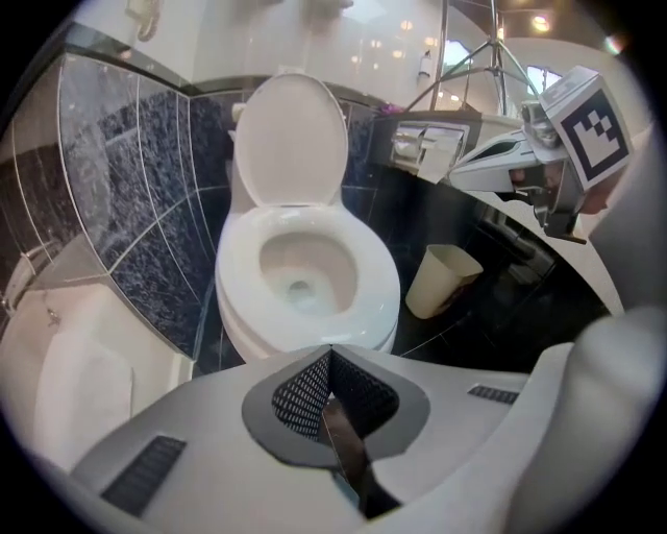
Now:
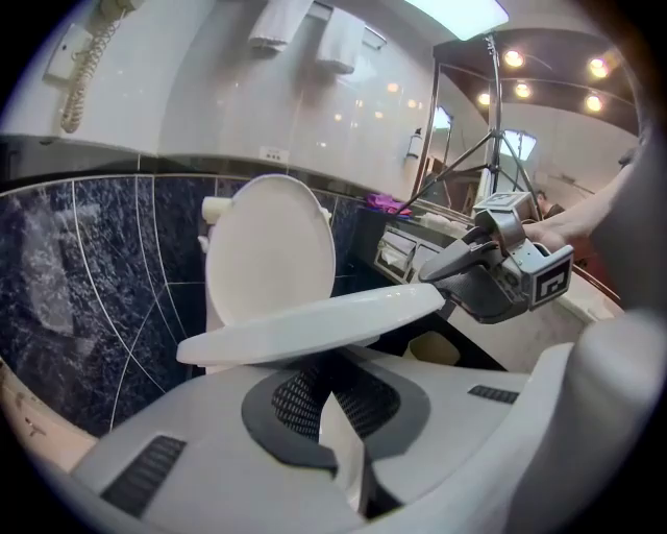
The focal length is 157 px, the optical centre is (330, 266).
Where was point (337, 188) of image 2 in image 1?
[351, 97]
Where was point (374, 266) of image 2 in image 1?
[390, 163]
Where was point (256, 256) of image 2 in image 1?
[277, 130]
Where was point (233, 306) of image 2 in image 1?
[255, 173]
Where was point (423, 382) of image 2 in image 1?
on the gripper
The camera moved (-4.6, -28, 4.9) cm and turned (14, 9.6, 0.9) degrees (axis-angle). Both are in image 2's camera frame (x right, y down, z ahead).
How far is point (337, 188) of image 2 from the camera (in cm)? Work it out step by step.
Same point in image 1: (351, 97)
Lens distortion: too large to triangulate
Depth ≈ 61.8 cm
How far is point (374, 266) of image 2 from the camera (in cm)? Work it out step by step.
Same point in image 1: (390, 163)
Lens distortion: too large to triangulate
Depth ≈ 64.5 cm
